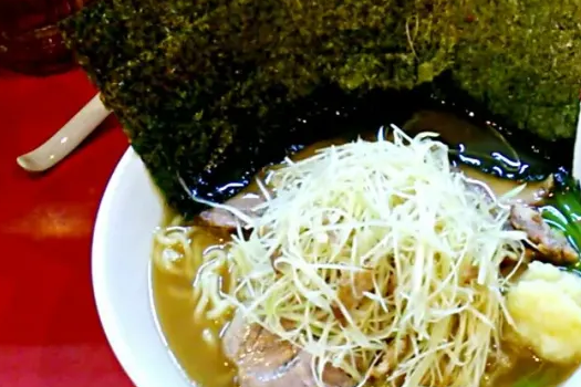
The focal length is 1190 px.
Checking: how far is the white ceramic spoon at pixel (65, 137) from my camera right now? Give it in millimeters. 587 mm
